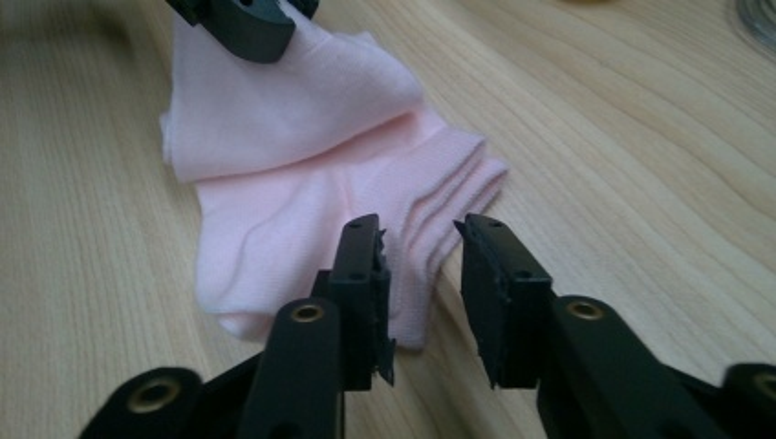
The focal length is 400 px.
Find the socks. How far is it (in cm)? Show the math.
Position in the image: (293, 117)
Edges: (172, 166), (503, 182)
Apparent size = sqrt((503 - 172)^2 + (182 - 166)^2) = 331 px
Real size ≈ 10.3 cm
Distance from the camera = focal length * real size / apparent size = 400 * 10.3 / 331 = 12.4 cm
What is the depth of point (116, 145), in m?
0.153
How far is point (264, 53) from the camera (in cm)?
9.6
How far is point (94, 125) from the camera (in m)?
0.159
